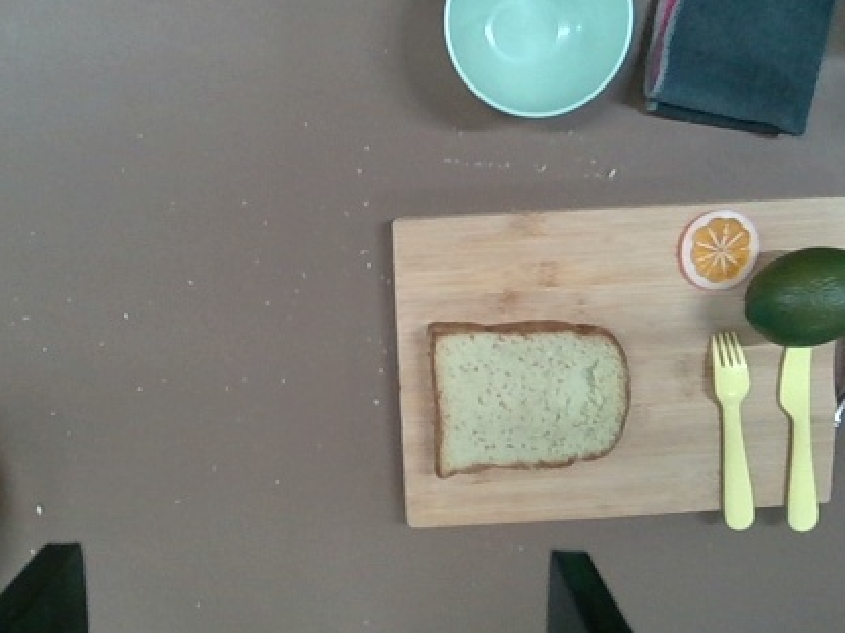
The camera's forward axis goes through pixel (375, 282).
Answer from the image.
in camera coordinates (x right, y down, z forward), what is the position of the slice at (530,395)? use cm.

(11.1, 8.1, 56.4)

